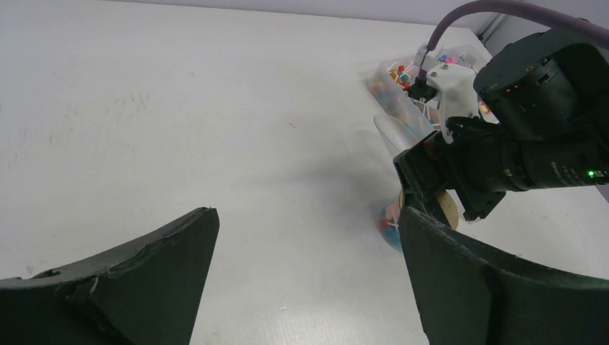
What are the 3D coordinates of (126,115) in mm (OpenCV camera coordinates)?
(-248, -79, 441)

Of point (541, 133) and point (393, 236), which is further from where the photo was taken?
point (393, 236)

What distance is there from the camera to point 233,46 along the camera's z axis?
1.870 feet

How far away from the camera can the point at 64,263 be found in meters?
0.332

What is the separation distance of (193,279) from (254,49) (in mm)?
535

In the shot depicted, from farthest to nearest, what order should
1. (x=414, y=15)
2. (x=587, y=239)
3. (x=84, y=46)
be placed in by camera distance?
1. (x=414, y=15)
2. (x=587, y=239)
3. (x=84, y=46)

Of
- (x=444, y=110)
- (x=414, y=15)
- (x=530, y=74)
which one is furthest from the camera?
(x=414, y=15)

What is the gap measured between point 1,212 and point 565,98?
1.725ft

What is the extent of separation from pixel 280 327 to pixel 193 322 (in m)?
0.257

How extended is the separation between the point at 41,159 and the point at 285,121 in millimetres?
321

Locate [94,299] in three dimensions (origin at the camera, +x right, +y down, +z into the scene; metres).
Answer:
(-0.044, 0.027, 0.066)

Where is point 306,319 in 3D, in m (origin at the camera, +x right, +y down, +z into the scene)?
(0.003, 0.170, 0.361)

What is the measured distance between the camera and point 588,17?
672mm

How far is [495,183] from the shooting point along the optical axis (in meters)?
0.278

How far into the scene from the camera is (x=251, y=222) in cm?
40.7

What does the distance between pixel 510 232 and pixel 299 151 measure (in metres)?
0.372

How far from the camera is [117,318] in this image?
2.93 inches

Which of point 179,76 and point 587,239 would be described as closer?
point 179,76

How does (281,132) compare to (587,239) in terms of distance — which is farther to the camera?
(587,239)

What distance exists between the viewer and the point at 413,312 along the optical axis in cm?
39.8

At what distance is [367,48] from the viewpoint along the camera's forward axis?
0.673 metres

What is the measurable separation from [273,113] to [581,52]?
0.391 meters

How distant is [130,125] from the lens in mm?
435
